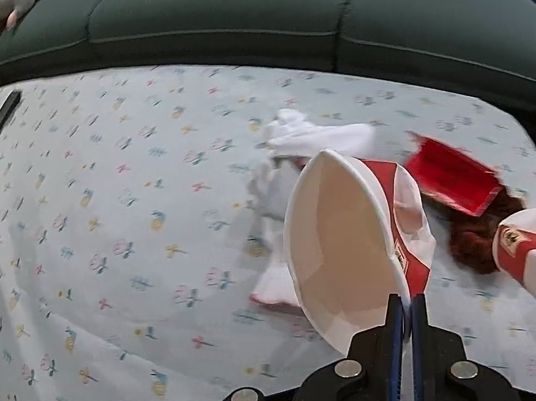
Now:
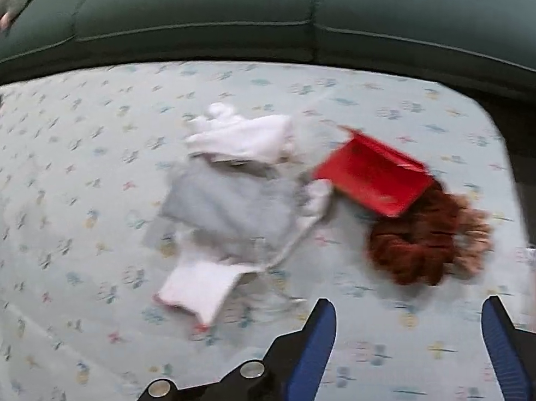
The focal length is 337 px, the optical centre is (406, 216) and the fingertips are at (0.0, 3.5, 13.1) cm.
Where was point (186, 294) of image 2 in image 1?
[287, 292]
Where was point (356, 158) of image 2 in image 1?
[430, 165]
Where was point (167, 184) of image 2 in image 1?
[246, 186]
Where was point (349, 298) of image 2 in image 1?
[438, 288]
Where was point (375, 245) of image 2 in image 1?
[458, 242]
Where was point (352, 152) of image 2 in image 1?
[425, 160]
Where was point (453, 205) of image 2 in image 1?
[519, 206]
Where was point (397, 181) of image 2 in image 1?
[472, 185]
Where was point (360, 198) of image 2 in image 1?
[441, 200]
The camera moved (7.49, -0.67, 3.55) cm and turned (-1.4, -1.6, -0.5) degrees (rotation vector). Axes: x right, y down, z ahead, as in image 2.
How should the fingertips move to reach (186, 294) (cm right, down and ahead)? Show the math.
In image 1: (287, 292)
Lens distortion: too large to triangulate
Depth ≈ 18.9 cm
Right of the camera ≈ -15.0 cm
Down from the camera ≈ 5.3 cm
From the fingertips = (right, down, depth) - fingertips = (-15.0, 5.3, 18.9) - (0.0, 3.5, 13.1) = (-15.0, 1.8, 5.8) cm
Is that point where the fingertips would close? no
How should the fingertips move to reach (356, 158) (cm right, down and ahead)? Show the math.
In image 1: (430, 165)
Lens distortion: small
Corrected for the turn = (430, 165) rotated by (1.4, 1.6, 0.5) degrees = (440, 157)
Shift in x = 440 - 356 = 84 px
Pixels from centre = 440 - 406 = 34 px
Depth = (focal length · move right - pixels from centre · move ahead) / shift = (337 · 7.49 - 34 · 3.55) / 84 = (2524.13 - 120.7) / 84 = 2403.43 / 84 = 28.6 cm
Right of the camera ≈ -4.4 cm
Down from the camera ≈ -5.0 cm
From the fingertips = (right, down, depth) - fingertips = (-4.4, -5.0, 28.6) - (0.0, 3.5, 13.1) = (-4.4, -8.5, 15.5) cm
Is that point where the fingertips would close? no
